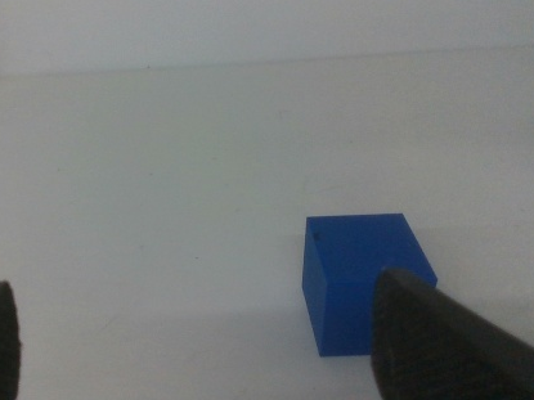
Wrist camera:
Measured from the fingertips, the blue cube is 191 millimeters away.
